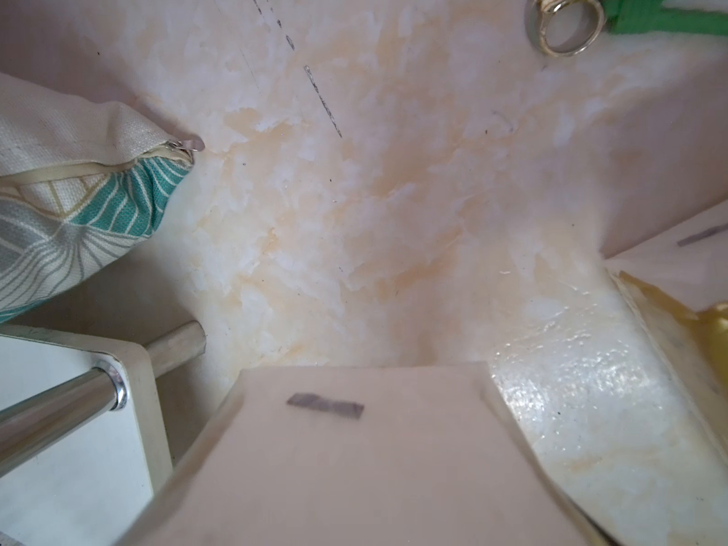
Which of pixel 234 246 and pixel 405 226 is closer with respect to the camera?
pixel 405 226

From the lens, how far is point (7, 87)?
16.5 cm

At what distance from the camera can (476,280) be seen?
169mm

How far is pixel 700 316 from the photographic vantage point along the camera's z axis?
0.08 meters

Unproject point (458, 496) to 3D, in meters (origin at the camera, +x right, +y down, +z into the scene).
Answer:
(0.020, 0.044, 0.065)

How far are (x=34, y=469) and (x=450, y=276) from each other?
0.36 m

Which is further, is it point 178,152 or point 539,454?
point 178,152

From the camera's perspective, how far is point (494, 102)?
149 mm

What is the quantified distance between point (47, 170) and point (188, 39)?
11.2cm

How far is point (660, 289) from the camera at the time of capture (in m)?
0.10

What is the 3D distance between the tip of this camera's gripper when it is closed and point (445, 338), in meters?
0.10

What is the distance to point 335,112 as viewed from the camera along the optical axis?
17.5 cm

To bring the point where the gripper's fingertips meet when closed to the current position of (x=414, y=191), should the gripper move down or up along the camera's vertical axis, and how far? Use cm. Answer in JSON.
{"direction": "up", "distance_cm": 9.2}

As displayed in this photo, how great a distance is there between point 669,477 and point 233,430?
21.3 cm

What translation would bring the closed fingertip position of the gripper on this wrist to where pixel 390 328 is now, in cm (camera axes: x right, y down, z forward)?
(1.7, -1.7, 9.5)

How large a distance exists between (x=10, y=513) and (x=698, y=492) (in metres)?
0.52

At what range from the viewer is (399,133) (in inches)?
6.54

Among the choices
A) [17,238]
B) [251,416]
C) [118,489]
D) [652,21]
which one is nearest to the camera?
[251,416]

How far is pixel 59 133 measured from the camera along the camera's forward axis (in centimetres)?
16.7

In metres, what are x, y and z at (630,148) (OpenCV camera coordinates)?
(0.118, -0.052, 0.136)

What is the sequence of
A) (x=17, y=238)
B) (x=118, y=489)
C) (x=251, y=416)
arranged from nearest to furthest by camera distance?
(x=251, y=416)
(x=17, y=238)
(x=118, y=489)

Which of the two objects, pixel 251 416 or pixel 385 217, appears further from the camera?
pixel 385 217

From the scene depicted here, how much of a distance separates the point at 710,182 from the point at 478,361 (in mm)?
125

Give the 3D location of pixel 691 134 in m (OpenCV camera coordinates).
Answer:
(0.138, -0.054, 0.128)

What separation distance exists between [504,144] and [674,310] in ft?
0.31

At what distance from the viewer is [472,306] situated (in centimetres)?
17.2

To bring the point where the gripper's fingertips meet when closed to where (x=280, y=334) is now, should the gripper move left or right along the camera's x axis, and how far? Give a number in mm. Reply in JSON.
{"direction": "left", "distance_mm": 60}
